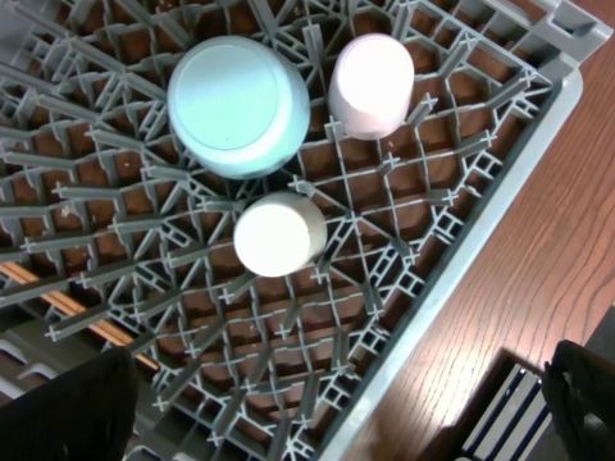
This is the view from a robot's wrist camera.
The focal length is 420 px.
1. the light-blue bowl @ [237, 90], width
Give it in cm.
11
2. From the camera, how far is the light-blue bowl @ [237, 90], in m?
0.32
